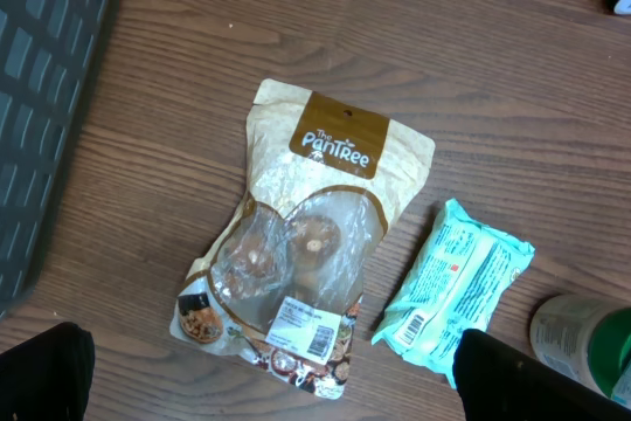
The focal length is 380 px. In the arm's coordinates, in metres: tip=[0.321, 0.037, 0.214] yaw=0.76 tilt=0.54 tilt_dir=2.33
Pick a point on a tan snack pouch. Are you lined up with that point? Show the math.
Tan snack pouch: at (267, 305)
Going straight down, the gripper lands at: (268, 277)
Error right in the picture: about 0.000 m
Error up in the picture: about -0.021 m
Picture right, in the arm's axes = (cos(yaw), sin(yaw)) = (cos(0.76), sin(0.76)) = (0.725, 0.689)
Picture up, in the arm's axes = (-sin(yaw), cos(yaw)) = (-0.689, 0.725)
Move = error right * picture right + error up * picture up = 0.000 * (0.725, 0.689) + (-0.021) * (-0.689, 0.725) = (0.014, -0.015) m
New position = tip + move = (0.321, 0.037) + (0.014, -0.015) = (0.335, 0.022) m
Length of the move = sqrt(0.014^2 + (-0.015)^2) = 0.021 m
Lined up (within 0.02 m)? 0.021 >= 0.02, so no
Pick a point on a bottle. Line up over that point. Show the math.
Bottle: at (587, 329)
Going straight down, the gripper lands at: (268, 277)
Error right in the picture: about 0.218 m
Error up in the picture: about -0.031 m
Picture right, in the arm's axes = (cos(yaw), sin(yaw)) = (cos(0.76), sin(0.76)) = (0.725, 0.689)
Picture up, in the arm's axes = (-sin(yaw), cos(yaw)) = (-0.689, 0.725)
Move = error right * picture right + error up * picture up = 0.218 * (0.725, 0.689) + (-0.031) * (-0.689, 0.725) = (0.179, 0.128) m
New position = tip + move = (0.321, 0.037) + (0.179, 0.128) = (0.500, 0.165) m
Length of the move = sqrt(0.179^2 + 0.128^2) = 0.220 m
Lined up to begin with (within 0.02 m)? 0.220 >= 0.02, so no
